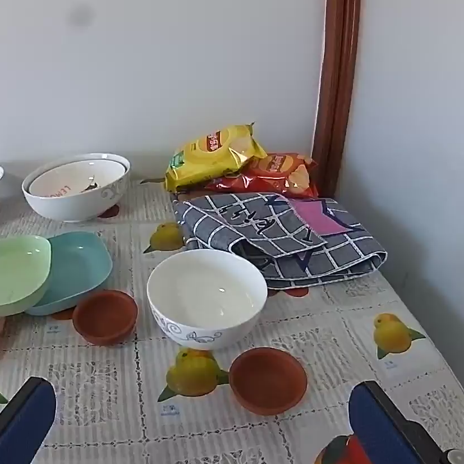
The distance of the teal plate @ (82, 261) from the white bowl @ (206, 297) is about 19.3 centimeters.
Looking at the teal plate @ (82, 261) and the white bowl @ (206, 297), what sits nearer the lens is the white bowl.
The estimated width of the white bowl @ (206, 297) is 11.9 centimeters.
